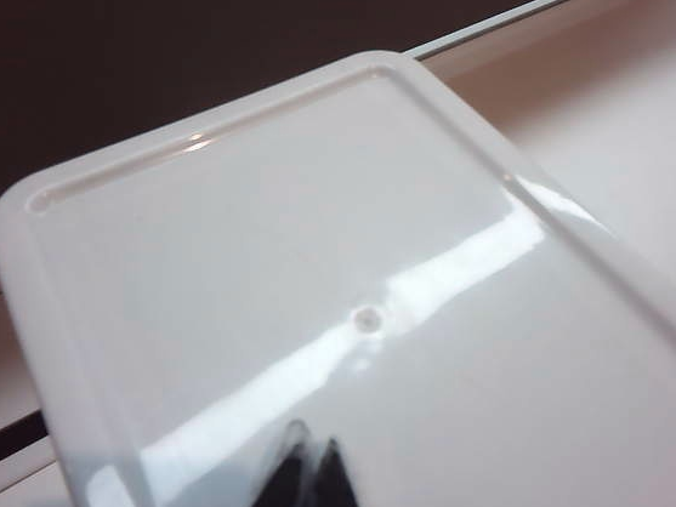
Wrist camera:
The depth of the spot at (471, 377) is 0.107 meters.
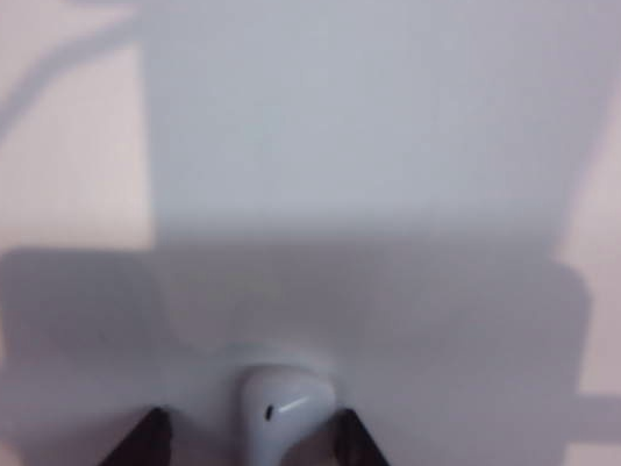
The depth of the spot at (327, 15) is 0.083 meters.
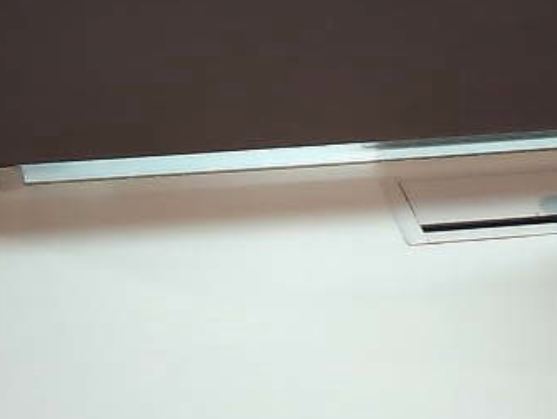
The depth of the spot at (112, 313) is 0.451 meters.
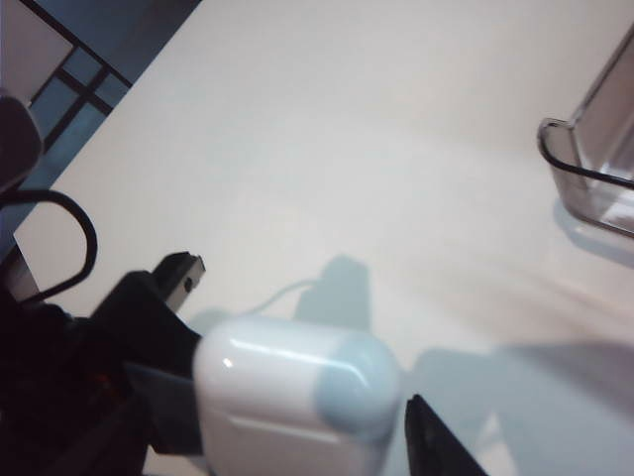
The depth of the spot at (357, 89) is 0.381 meters.
